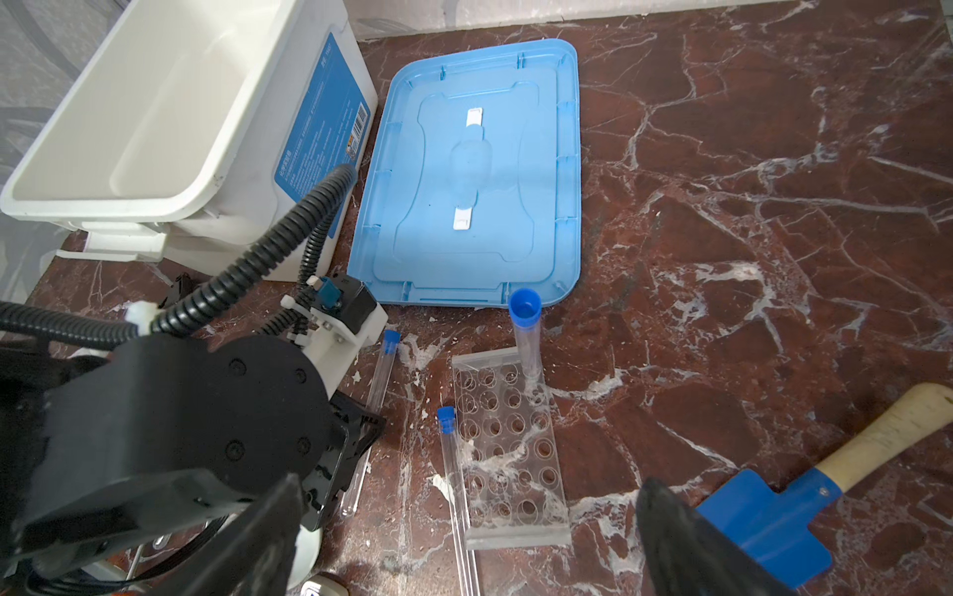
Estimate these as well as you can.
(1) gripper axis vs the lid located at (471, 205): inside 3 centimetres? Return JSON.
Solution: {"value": true}
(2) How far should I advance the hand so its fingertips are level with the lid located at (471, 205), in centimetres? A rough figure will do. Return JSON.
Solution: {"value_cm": 32}
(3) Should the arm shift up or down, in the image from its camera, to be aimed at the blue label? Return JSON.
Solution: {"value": "up"}
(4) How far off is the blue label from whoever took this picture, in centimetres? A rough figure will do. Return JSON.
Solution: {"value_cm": 37}
